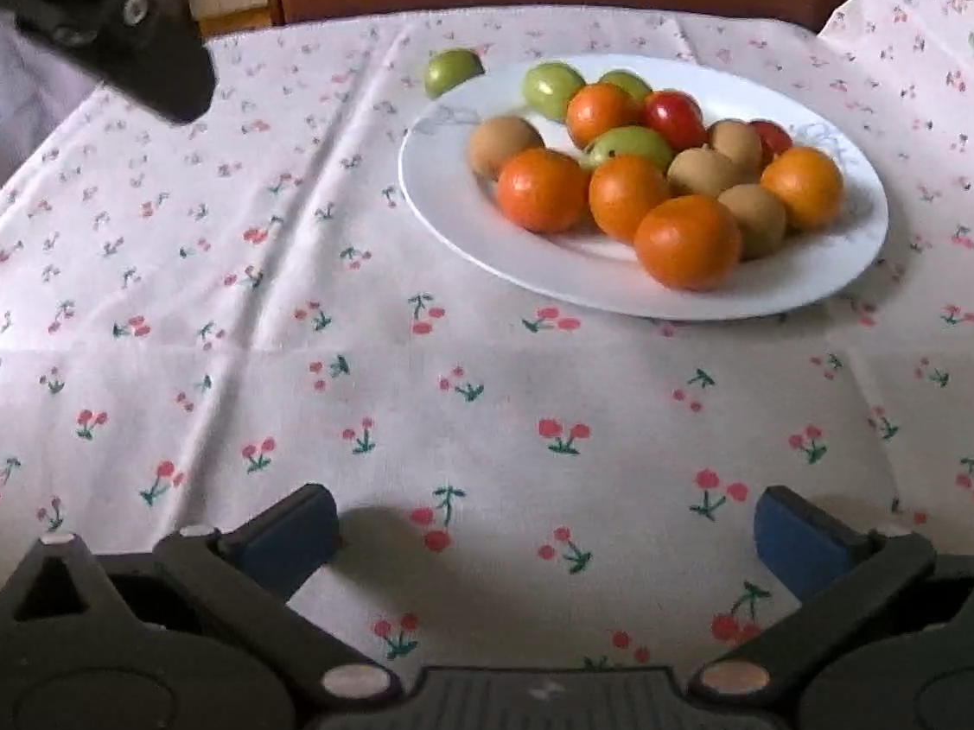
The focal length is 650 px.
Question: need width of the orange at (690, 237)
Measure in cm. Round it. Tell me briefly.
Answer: The orange at (690, 237) is approximately 3 centimetres in width.

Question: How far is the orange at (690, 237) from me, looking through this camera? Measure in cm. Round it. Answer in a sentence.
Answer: Looking through the camera, the orange at (690, 237) is about 18 centimetres away.

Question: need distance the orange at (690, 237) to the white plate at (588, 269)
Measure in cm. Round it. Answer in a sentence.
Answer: A string stretched from the orange at (690, 237) to the white plate at (588, 269) would measure 4 centimetres.

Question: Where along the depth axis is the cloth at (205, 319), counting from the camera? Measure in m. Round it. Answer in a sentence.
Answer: Relative to the camera, the cloth at (205, 319) sits at a depth of 0.20 metres.

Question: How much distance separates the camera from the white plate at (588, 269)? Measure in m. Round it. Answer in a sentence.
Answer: The white plate at (588, 269) appears at a camera distance of 0.21 metres.

